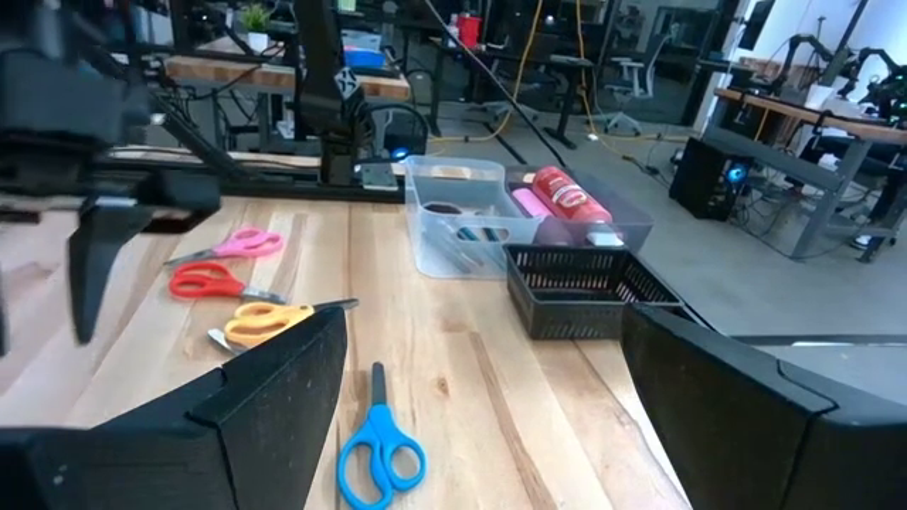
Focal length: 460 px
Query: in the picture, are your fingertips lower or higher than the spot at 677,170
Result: lower
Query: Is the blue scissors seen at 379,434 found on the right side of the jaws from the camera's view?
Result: nope
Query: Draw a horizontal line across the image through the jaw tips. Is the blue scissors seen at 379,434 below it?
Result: yep
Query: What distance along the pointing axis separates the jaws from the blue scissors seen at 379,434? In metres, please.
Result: 0.156m
